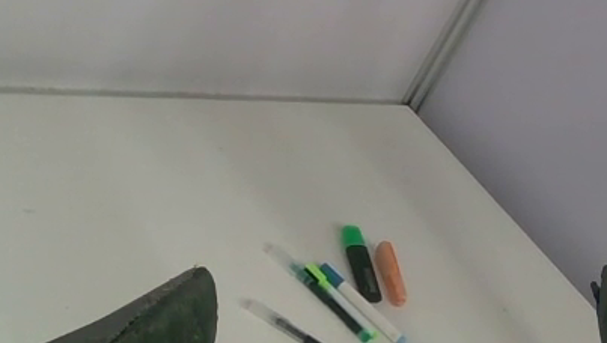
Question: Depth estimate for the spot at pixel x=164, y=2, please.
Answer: ~0.789 m.

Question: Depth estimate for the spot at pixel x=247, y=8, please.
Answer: ~0.854 m.

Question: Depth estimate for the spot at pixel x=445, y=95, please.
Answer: ~1.122 m.

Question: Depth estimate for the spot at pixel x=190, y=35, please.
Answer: ~0.839 m.

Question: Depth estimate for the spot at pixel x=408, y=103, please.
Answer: ~1.160 m.

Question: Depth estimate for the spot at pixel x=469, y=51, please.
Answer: ~1.077 m.

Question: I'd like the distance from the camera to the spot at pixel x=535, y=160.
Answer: ~0.987 m.

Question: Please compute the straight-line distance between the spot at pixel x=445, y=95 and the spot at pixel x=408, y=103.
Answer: ~0.070 m.

